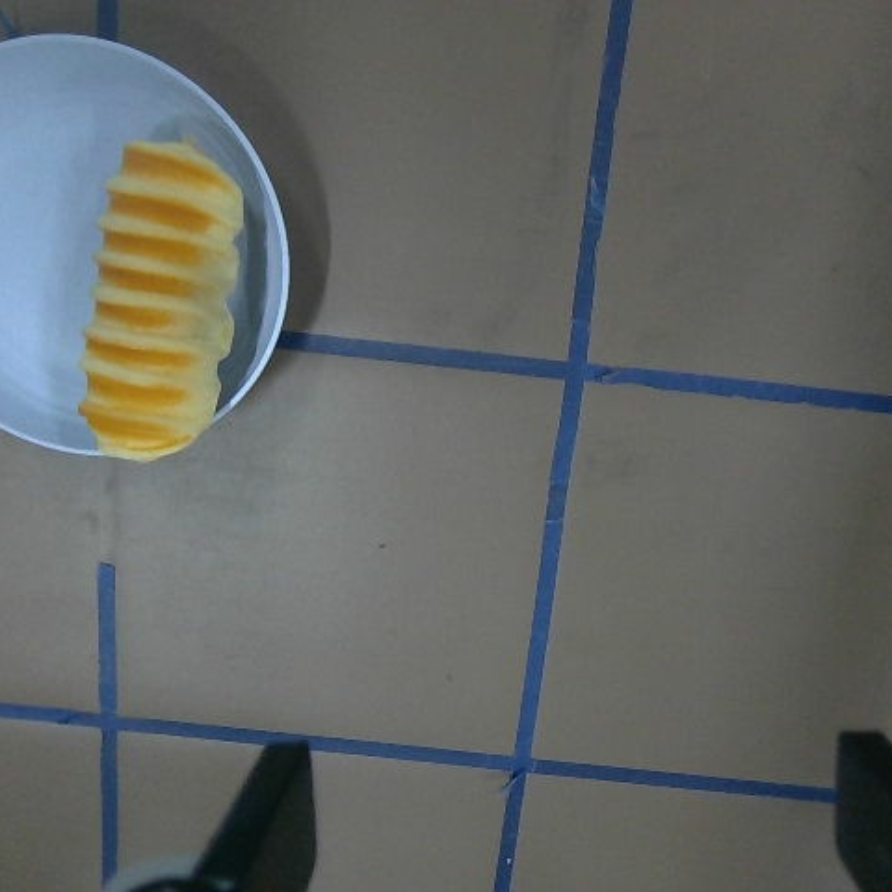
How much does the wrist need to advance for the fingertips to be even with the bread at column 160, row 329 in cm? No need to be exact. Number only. 25
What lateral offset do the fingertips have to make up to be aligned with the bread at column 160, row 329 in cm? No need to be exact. 17 left
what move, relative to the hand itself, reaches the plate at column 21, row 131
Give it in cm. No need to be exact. 25 left, 19 up, 28 forward
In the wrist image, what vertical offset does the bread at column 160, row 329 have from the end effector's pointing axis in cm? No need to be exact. 9 up
